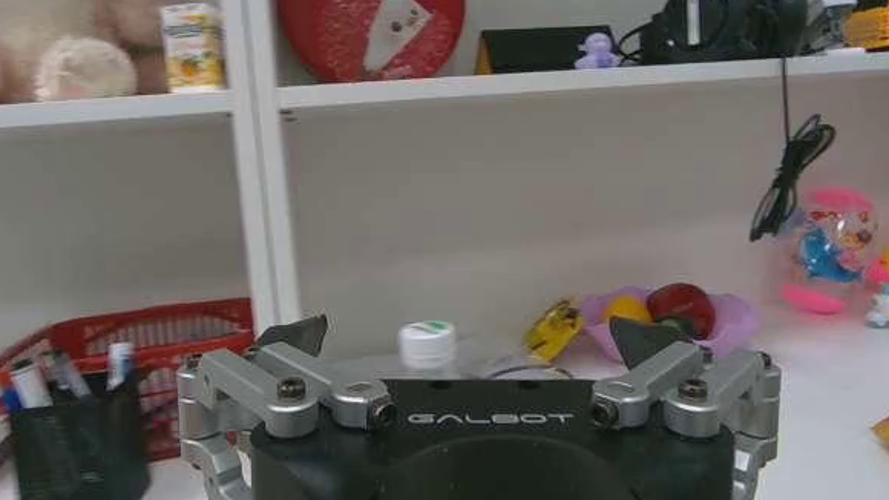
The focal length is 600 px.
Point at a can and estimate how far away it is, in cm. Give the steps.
Pixel: (428, 347)
Edge pixels: (399, 345), (455, 345)
Span in the image = 455 - 399 = 56 px
Physical span ≈ 3.3 cm
Distance = focal length × physical span / span in the image = 600 × 3.3 / 56 = 35.4 cm
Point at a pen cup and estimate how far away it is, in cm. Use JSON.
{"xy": [69, 465], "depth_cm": 46.3}
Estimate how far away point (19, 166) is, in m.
0.683
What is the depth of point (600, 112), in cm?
82.5
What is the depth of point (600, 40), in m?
0.628
